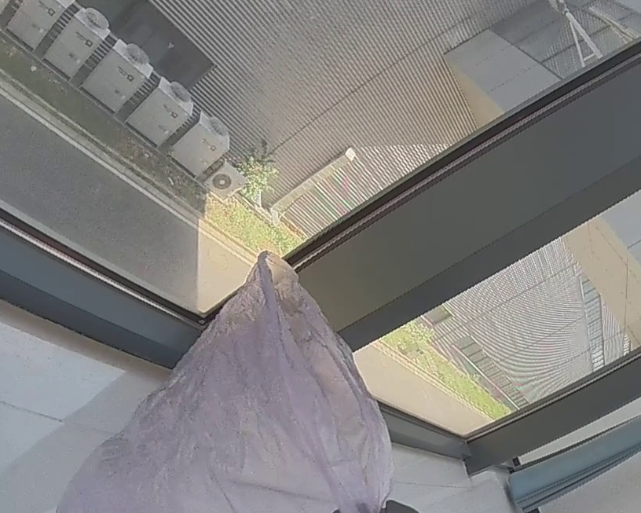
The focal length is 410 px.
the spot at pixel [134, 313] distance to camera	58 centimeters
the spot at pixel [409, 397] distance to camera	112 centimeters
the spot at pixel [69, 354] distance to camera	50 centimeters
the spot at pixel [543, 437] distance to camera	147 centimeters
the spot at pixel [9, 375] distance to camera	41 centimeters
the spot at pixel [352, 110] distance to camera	49 centimeters
